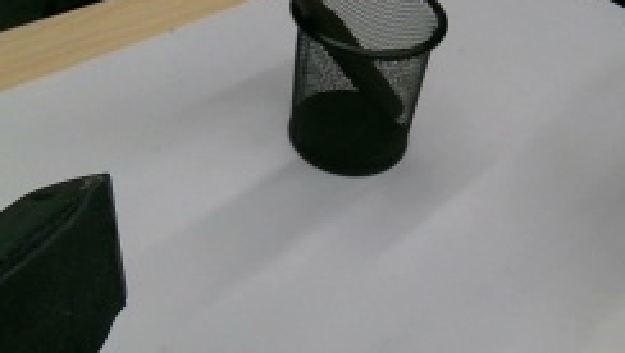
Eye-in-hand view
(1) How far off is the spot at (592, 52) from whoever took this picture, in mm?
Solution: about 491 millimetres
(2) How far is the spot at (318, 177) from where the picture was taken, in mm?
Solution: about 361 millimetres
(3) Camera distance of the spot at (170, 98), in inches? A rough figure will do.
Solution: about 16 inches
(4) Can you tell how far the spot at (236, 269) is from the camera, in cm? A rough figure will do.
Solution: about 31 centimetres
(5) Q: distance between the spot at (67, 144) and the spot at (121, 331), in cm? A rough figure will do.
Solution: about 14 centimetres
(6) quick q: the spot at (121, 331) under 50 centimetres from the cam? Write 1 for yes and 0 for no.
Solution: 1
